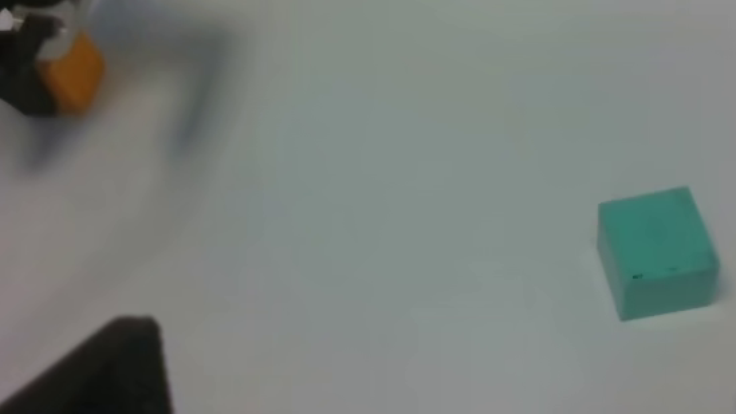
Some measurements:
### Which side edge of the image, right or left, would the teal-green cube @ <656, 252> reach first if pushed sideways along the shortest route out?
right

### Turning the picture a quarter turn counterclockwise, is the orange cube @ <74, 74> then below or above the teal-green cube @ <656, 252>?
below

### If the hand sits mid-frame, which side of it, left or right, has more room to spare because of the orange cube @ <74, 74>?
right

